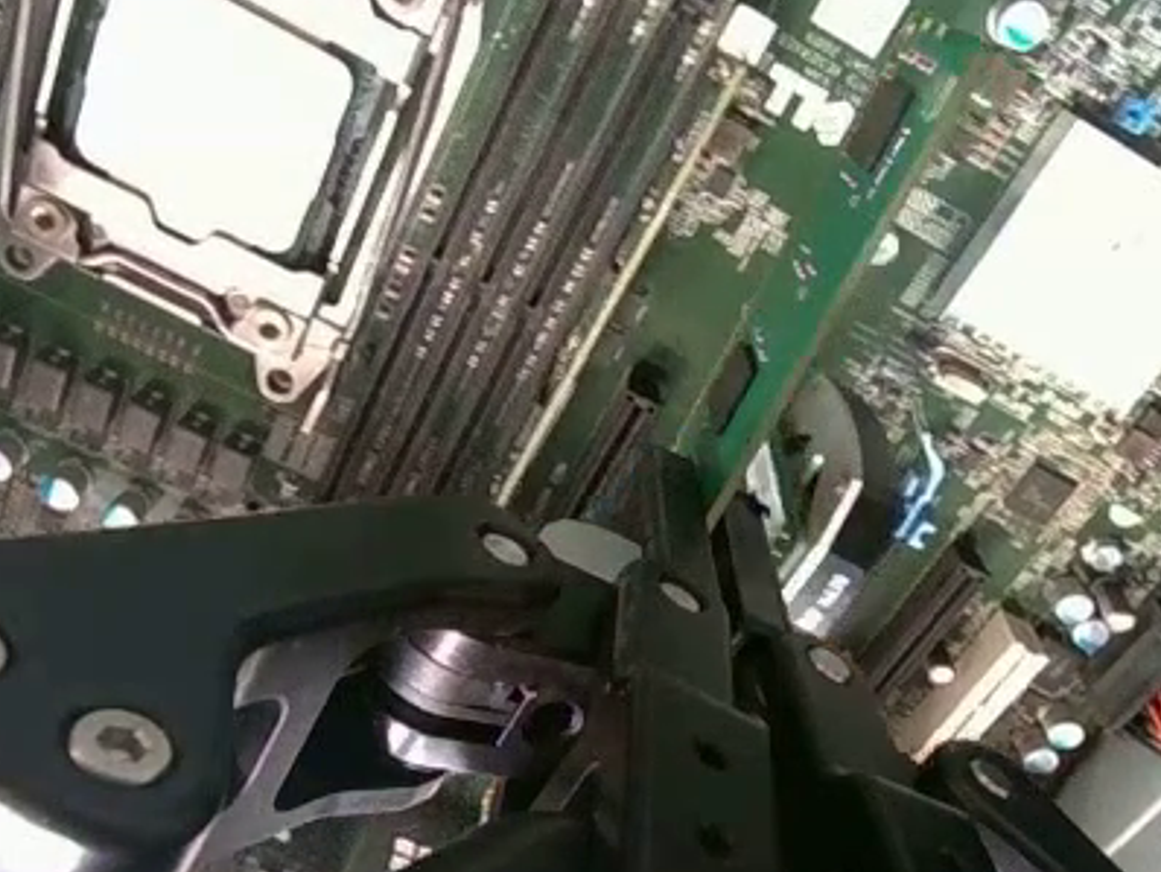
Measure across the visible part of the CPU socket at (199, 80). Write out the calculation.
Actual size ≈ 7.6 cm
Endpoints: (23, 8), (425, 174)
Size in the image = √((425 − 23)² + (174 − 8)²) = 435 px
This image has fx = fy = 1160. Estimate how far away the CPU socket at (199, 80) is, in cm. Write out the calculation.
Distance = focal length × actual size / size in the image = 1160 × 7.6 / 435 = 20.3 cm
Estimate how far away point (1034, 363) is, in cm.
23.3
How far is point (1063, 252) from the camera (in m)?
0.212
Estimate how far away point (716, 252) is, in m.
0.226
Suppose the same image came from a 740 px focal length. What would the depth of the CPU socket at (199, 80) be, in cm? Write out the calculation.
Distance = focal length × actual size / size in the image = 740 × 7.6 / 435 = 12.9 cm
